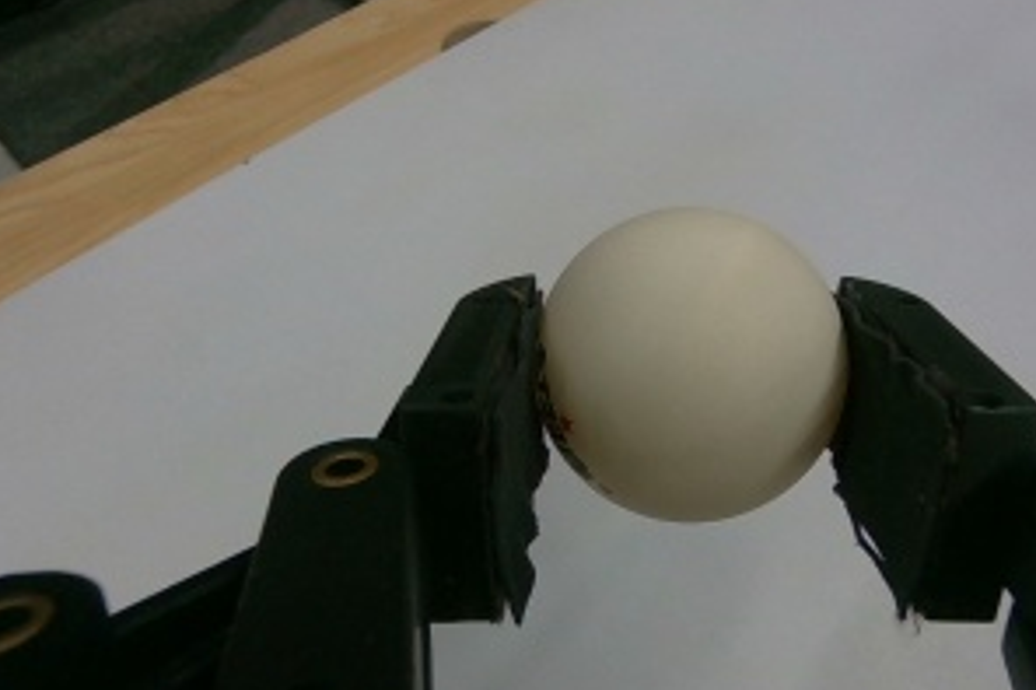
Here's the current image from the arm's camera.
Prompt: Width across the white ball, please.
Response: 3.7 centimeters

